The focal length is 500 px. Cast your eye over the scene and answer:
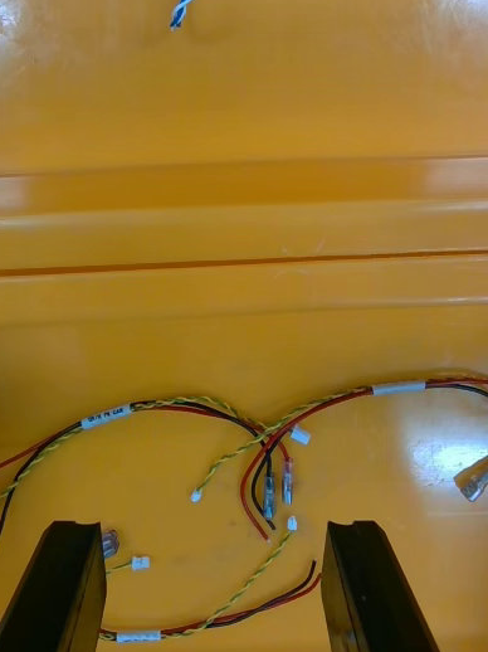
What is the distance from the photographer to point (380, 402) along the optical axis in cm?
23.1

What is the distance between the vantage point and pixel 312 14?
166mm

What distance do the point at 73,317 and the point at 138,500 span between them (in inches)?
5.42

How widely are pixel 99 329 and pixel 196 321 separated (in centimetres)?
4.1

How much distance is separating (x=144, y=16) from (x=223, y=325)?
12.0 cm

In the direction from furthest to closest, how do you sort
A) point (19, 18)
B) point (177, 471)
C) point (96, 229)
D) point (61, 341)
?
point (177, 471), point (61, 341), point (19, 18), point (96, 229)

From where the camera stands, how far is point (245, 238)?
13.4 cm

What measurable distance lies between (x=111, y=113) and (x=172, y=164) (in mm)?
29

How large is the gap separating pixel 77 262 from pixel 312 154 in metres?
0.100

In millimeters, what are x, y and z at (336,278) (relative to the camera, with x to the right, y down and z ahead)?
(26, -13, 140)

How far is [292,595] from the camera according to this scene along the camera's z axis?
0.275 meters

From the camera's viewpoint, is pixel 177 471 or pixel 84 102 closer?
pixel 84 102

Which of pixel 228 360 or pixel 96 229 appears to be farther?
pixel 228 360

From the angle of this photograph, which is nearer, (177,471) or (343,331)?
(343,331)

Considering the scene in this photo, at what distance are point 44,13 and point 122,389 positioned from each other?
5.88 inches

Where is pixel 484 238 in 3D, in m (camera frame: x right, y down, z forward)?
(0.066, -0.024, 0.138)

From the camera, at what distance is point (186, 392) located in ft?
0.731

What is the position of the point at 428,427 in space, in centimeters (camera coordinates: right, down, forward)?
(8.5, 4.7, 23.8)

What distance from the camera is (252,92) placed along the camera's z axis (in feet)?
0.575

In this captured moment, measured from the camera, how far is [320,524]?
25.8 centimetres

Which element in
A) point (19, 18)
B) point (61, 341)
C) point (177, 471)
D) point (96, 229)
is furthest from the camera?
point (177, 471)

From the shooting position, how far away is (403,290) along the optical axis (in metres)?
0.142

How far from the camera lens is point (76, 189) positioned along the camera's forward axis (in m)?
0.157
